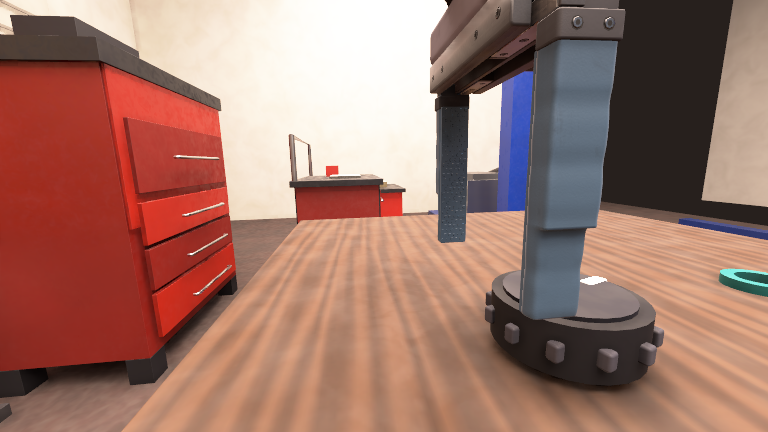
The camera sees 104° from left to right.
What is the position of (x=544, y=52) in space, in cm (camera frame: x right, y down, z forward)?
(6.5, -6.6, 12.1)

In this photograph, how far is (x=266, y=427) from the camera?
6.31 inches

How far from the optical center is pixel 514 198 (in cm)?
299.4

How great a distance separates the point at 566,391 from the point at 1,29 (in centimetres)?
467.4

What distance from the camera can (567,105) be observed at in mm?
118

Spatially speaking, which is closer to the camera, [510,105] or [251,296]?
[251,296]

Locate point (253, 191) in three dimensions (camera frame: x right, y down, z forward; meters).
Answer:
(-2.260, -0.424, 5.196)

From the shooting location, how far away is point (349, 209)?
199.8 cm

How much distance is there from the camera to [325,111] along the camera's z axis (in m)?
5.112

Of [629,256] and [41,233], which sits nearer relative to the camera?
[629,256]

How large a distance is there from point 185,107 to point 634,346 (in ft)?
6.622

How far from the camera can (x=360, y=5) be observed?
4.900m

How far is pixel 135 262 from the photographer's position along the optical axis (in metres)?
1.220

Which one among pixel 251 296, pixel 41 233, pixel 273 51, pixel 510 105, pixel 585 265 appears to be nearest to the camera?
pixel 251 296

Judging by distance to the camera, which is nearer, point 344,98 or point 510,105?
point 510,105

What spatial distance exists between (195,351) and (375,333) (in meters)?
0.138

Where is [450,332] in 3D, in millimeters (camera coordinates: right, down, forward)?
(54, 95, 245)

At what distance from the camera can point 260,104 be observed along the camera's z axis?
4976mm

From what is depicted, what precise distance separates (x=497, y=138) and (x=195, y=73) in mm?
5227

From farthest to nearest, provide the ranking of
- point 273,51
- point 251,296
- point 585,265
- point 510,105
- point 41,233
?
point 273,51 → point 510,105 → point 41,233 → point 585,265 → point 251,296

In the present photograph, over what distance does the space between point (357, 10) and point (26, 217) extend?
513.7 cm

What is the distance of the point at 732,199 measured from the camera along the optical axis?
5.808 meters

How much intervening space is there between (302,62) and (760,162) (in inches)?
325.60
